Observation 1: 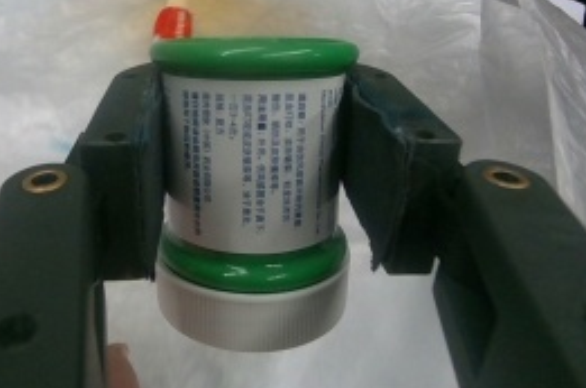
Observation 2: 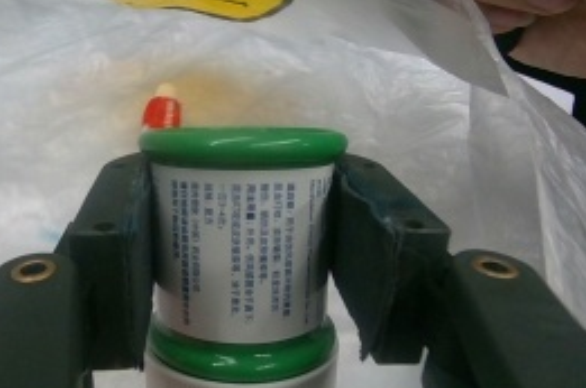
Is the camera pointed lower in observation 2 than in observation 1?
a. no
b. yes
a
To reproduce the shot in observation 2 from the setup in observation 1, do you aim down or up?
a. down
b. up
b
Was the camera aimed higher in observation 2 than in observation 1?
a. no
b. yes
b
